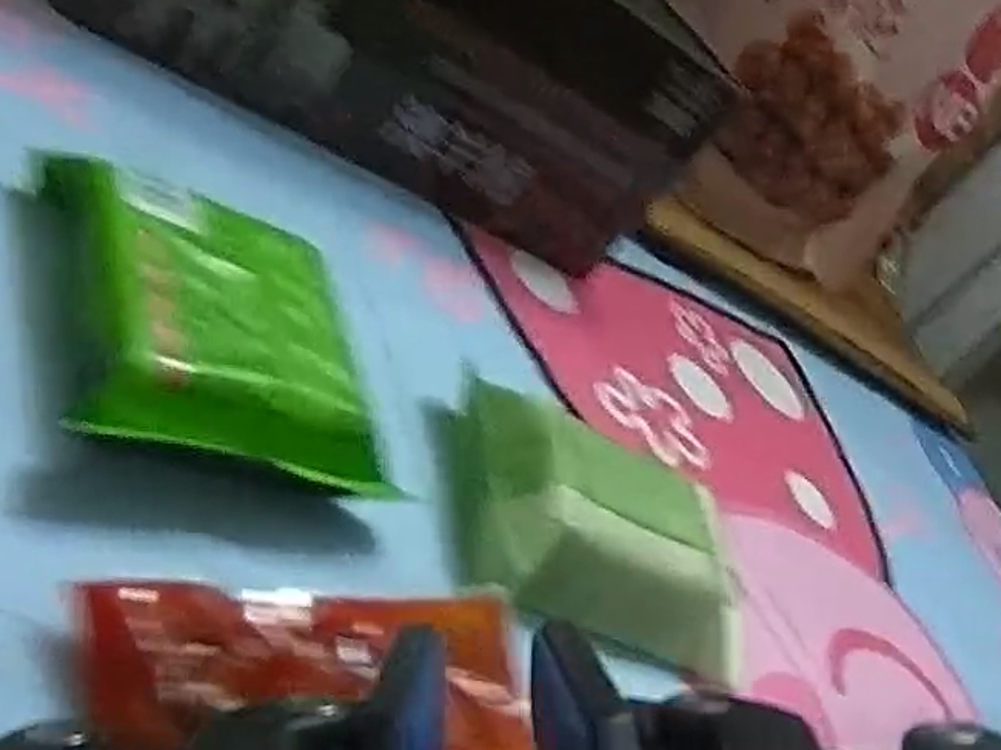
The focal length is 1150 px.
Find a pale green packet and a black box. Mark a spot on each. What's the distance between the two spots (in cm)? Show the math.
Pale green packet: pixel (592, 544), depth ≈ 24.0 cm
Black box: pixel (391, 66), depth ≈ 31.5 cm
Offset across the image ≈ 13.3 cm
Depth offset = 31.5 - 24.0 = 7.5 cm
Total distance = sqrt(offset across the image^2 + depth offset^2) = sqrt(13.3^2 + 7.5^2) = 15.3 cm
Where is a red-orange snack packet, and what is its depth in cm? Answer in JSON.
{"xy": [304, 646], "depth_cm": 17.6}
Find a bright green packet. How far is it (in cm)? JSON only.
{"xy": [207, 328], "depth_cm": 19.9}
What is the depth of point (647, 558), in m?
0.25
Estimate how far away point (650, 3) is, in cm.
41.5
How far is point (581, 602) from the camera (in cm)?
24.4
